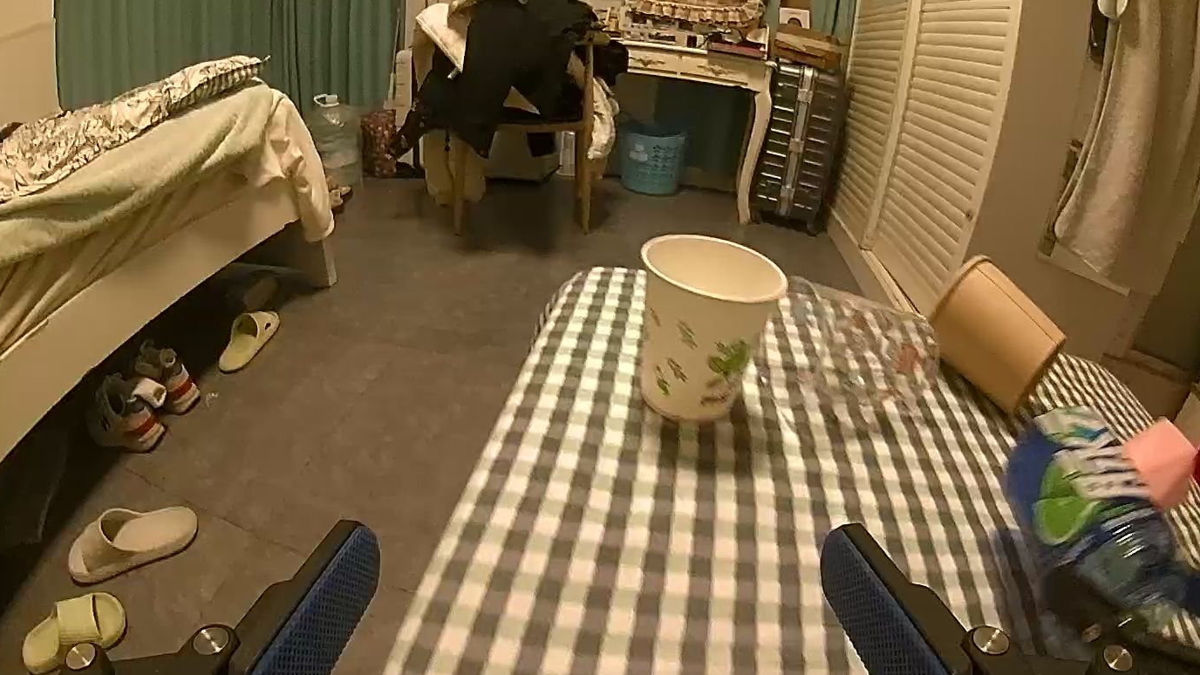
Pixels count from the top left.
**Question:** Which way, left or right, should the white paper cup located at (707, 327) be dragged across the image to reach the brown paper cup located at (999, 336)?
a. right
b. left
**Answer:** a

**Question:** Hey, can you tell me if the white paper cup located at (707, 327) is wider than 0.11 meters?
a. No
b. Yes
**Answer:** a

